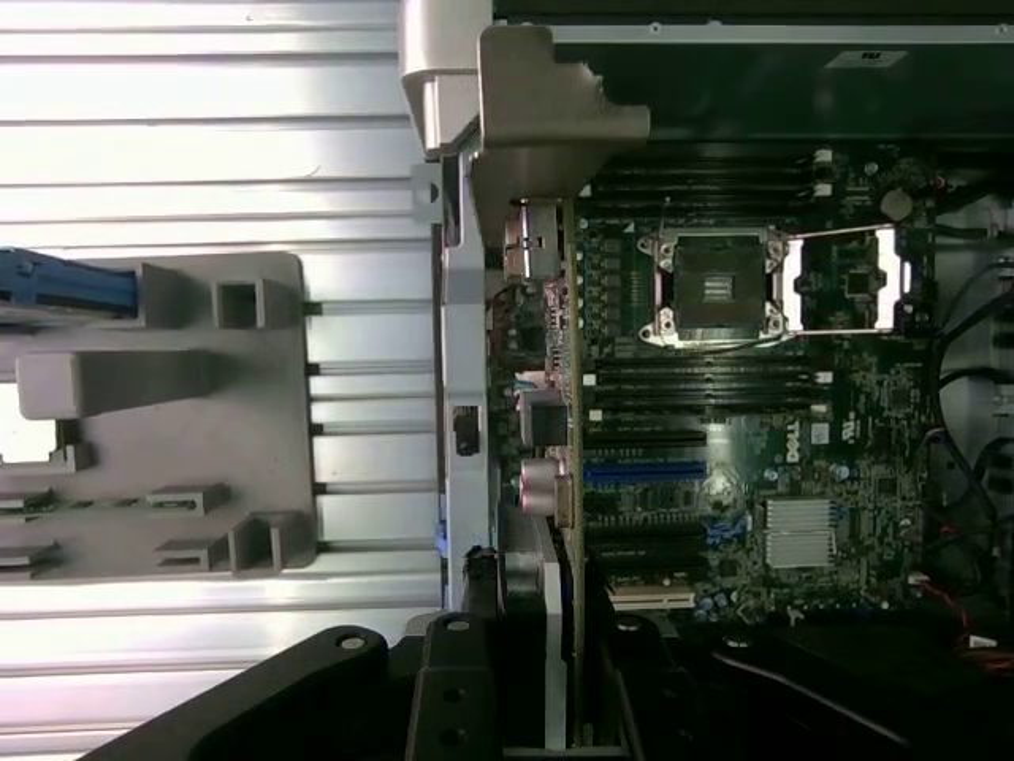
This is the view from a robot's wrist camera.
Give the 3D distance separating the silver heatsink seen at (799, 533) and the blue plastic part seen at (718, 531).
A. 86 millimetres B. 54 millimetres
B.

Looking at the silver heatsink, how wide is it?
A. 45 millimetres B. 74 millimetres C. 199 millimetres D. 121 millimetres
A.

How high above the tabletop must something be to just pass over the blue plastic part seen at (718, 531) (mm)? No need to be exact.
24 millimetres.

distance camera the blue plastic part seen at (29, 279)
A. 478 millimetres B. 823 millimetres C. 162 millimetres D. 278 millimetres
D.

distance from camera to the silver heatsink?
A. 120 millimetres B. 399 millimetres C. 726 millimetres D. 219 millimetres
B.

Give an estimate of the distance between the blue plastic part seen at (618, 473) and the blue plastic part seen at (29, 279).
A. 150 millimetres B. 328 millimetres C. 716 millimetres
B.

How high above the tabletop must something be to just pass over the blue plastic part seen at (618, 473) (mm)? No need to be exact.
18 millimetres.

